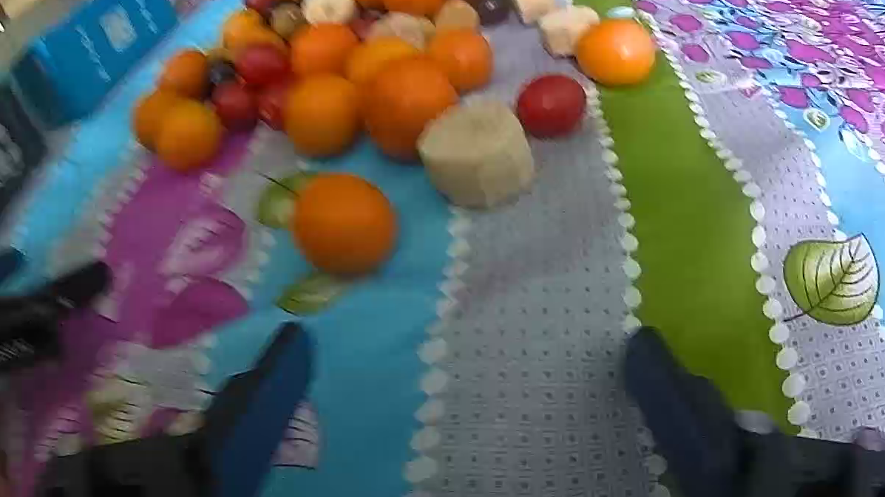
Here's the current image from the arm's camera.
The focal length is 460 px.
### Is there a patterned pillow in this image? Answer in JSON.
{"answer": false}

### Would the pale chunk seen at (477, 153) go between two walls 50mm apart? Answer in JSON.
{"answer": true}

